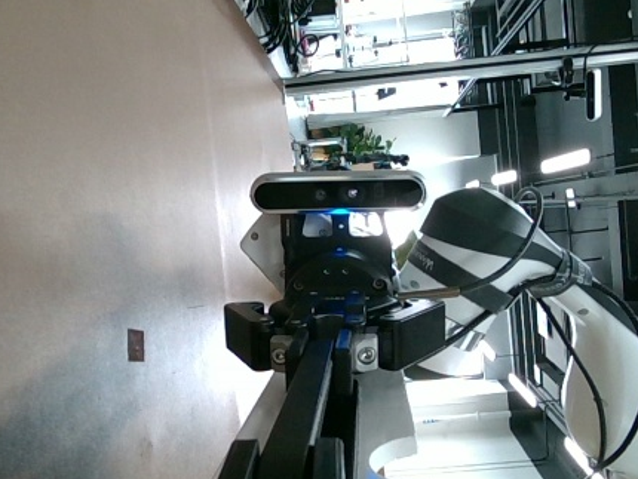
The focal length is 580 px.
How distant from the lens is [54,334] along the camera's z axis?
1.061 ft

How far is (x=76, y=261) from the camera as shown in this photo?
0.357m

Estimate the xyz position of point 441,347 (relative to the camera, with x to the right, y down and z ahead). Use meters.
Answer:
(0.069, 0.061, 0.322)

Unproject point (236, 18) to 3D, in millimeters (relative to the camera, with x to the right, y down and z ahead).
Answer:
(-137, -368, 967)

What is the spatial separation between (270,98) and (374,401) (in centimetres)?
109.1

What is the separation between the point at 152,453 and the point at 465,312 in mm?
283

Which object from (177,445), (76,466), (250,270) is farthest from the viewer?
(250,270)

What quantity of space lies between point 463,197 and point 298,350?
32.8cm

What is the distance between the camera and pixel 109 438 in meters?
0.373

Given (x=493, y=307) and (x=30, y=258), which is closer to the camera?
(x=30, y=258)

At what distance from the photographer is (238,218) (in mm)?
822

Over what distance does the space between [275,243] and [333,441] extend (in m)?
0.199

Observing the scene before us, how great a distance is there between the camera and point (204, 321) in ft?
1.994

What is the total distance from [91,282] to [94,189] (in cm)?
6.6

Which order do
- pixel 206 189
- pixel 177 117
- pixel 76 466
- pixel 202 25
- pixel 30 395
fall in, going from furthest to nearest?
pixel 202 25 → pixel 206 189 → pixel 177 117 → pixel 76 466 → pixel 30 395

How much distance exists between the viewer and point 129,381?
0.415m

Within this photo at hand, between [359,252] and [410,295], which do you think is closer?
[359,252]

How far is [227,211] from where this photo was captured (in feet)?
2.512

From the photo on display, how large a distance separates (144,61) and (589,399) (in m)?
0.519

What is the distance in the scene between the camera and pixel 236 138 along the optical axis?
2.843 ft

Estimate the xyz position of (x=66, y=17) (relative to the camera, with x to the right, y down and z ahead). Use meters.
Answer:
(-0.166, -0.146, 0.380)

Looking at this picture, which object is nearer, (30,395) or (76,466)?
(30,395)

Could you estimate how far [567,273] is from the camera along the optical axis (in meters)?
0.517
